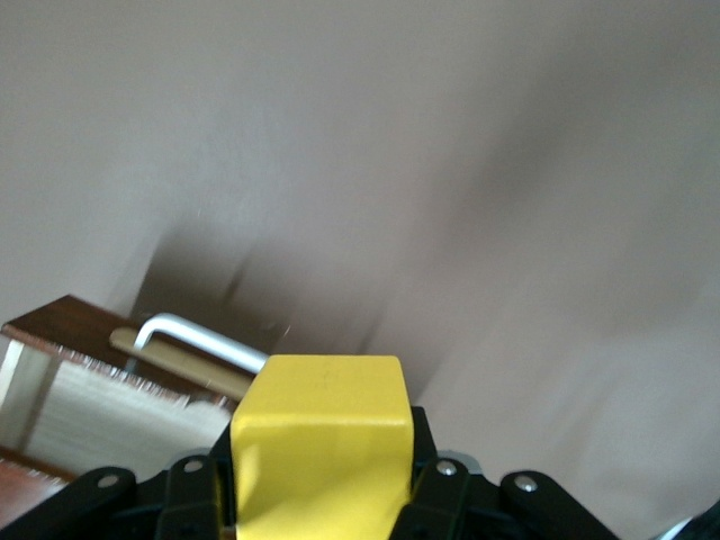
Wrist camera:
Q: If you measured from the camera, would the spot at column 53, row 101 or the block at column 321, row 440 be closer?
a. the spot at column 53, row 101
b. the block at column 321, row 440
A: b.
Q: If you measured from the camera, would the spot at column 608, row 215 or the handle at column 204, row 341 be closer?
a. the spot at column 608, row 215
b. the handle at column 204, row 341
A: b.
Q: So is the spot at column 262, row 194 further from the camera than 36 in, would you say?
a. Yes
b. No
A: b.
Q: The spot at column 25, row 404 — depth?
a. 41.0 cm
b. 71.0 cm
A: a.
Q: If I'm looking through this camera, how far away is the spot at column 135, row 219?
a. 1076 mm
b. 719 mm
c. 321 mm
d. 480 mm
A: d.
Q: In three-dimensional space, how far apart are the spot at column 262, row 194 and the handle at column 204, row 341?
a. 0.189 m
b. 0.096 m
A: a.
